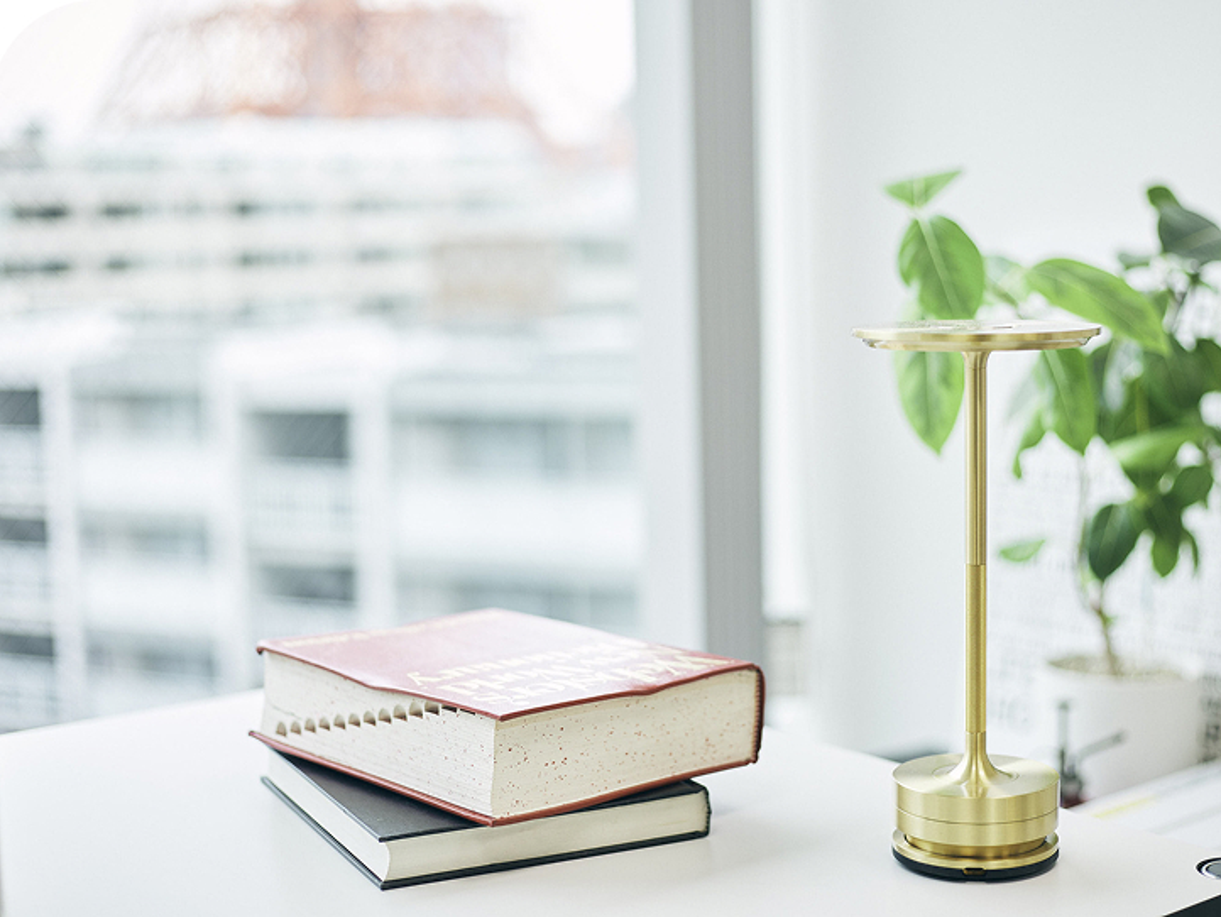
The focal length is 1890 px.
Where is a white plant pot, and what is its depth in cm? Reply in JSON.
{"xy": [1125, 713], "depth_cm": 151.8}
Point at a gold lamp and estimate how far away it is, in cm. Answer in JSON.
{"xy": [971, 782], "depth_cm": 92.3}
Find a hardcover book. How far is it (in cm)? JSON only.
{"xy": [506, 711], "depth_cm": 91.0}
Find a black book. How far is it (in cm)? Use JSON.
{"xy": [465, 843], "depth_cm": 94.1}
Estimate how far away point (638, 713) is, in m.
0.96
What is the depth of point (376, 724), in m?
0.98
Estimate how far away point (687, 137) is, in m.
2.00
